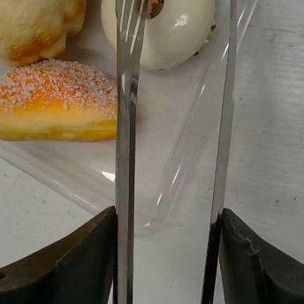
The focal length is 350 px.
How far from the tips of my gripper is the white doughnut at pixel (x=165, y=6)?

11.9 centimeters

what sideways move puts the gripper in line with the pale roll at pixel (x=24, y=10)?

Left 8.0 centimeters

Follow the gripper's pointing line: does it get within 4 centimeters of the sugared bun at pixel (x=50, y=102)? Yes or no?

No

How much farther forward along the tool axis is the pale roll at pixel (x=24, y=10) than the fingertips?

10.6 centimeters

